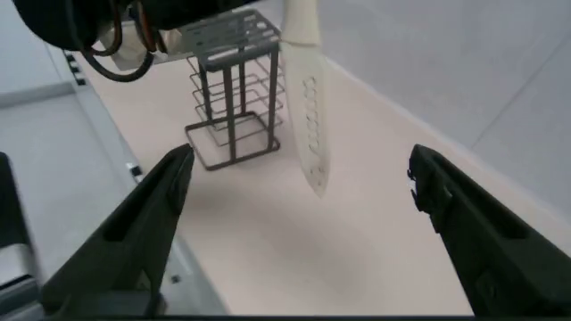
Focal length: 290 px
Query: Measure the straight-line distance from the surface at 424,84 to the surface at 290,279. Use mm.
Result: 498 mm
Query: i need the depth for the surface at 302,209
Use mm.
Result: 427 mm
Query: distance from camera to the surface at 424,84 in mm?
Result: 618 mm
Query: Is the surface at 468,94 or the surface at 290,279 the nearer one?
Result: the surface at 290,279
Query: Which is closer to the camera if you compare the surface at 512,102 and the surface at 359,264?
Result: the surface at 359,264
Query: How much distance lies between the surface at 33,145 and the surface at 359,264, point to point in mm?
Result: 1659 mm
